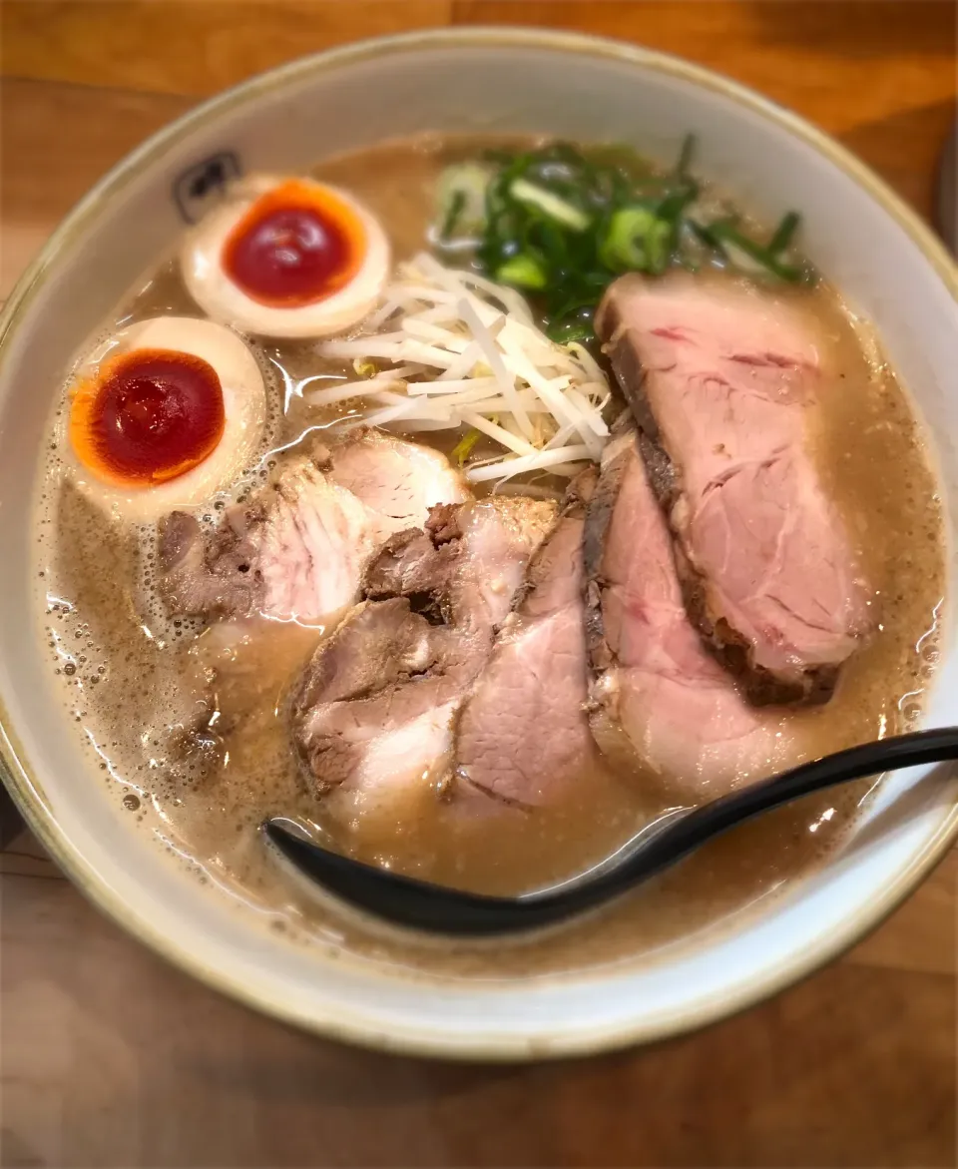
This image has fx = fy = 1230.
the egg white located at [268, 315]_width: 4.5 cm
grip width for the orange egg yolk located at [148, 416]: 3.4 cm
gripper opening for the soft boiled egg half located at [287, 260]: 4.7 cm
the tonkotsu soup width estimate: 18.3 cm
